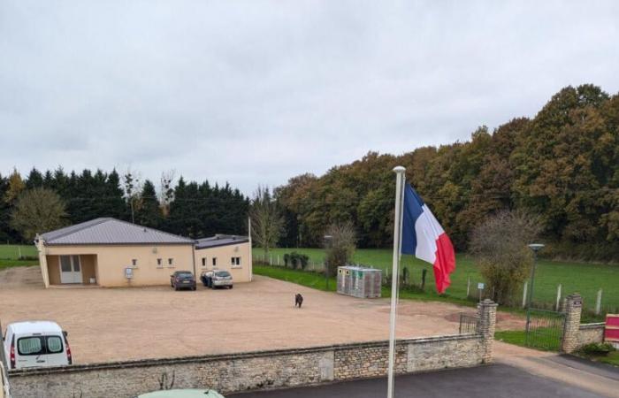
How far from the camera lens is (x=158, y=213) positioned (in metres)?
69.1

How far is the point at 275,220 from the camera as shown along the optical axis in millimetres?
57938

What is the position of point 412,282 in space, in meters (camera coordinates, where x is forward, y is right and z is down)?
(31.77, 7.80, 6.32)

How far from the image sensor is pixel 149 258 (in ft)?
103

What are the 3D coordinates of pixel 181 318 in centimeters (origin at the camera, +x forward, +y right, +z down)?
(1945, -592, 555)

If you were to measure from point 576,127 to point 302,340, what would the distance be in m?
40.9

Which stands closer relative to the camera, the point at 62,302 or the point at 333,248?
the point at 62,302

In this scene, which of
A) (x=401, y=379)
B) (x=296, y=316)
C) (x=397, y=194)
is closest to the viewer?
(x=397, y=194)

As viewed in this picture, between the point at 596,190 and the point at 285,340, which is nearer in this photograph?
the point at 285,340

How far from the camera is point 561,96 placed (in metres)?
45.9

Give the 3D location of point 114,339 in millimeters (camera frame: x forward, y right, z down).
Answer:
(15484, -7193, 5170)

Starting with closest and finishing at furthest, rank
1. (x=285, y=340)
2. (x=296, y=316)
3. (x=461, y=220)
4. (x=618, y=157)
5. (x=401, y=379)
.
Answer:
(x=401, y=379) → (x=285, y=340) → (x=296, y=316) → (x=618, y=157) → (x=461, y=220)

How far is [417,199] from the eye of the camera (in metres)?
7.29

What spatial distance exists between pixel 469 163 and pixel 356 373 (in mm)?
50224

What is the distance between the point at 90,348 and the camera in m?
14.1

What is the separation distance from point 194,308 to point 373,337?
33.8 ft

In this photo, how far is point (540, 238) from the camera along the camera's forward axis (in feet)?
160

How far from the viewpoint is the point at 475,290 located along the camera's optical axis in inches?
1106

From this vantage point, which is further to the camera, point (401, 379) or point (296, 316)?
point (296, 316)

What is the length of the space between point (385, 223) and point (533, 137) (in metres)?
28.3

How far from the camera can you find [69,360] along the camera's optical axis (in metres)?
10.6

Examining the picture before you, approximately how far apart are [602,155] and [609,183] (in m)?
2.95

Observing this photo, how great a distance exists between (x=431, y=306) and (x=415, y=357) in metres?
13.6
